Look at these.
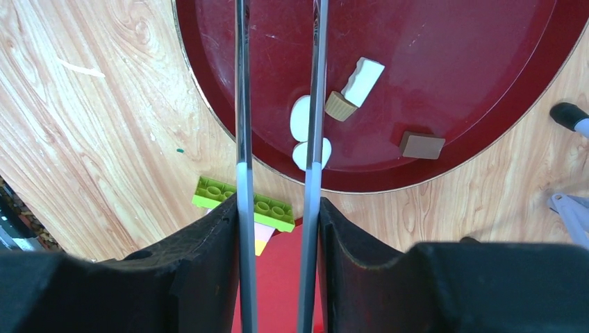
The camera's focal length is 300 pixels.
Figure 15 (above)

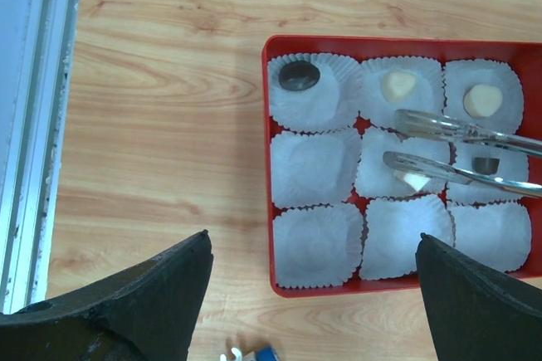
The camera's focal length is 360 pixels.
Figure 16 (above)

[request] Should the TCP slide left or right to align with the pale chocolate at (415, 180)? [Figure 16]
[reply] right
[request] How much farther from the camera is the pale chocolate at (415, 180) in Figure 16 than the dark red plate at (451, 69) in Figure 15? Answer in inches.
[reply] 2.7
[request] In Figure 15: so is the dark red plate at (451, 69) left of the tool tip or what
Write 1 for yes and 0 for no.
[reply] 0
